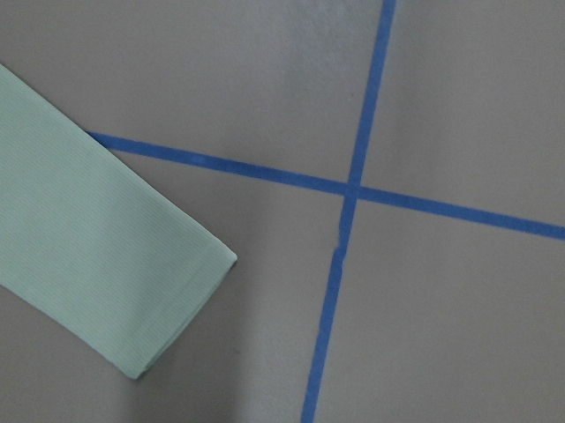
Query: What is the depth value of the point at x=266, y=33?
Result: ~31.1 cm
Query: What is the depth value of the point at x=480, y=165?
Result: ~31.2 cm
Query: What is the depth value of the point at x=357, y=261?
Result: ~31.2 cm
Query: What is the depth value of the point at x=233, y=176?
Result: ~31.1 cm
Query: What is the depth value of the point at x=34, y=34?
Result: ~31.1 cm
